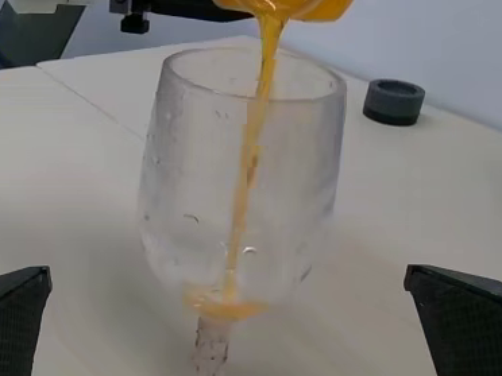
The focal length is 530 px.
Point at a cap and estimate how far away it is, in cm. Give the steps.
Location: (393, 103)
Edges: (368, 96), (420, 109)
Size in pixels = sqrt((420 - 368)^2 + (109 - 96)^2) = 54 px
Physical size ≈ 6.0 cm
Depth = focal length * physical size / size in pixels = 530 * 6.0 / 54 = 58.9 cm
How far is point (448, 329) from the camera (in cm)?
9.0
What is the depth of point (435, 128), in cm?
61.5
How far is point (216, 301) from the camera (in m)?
0.196
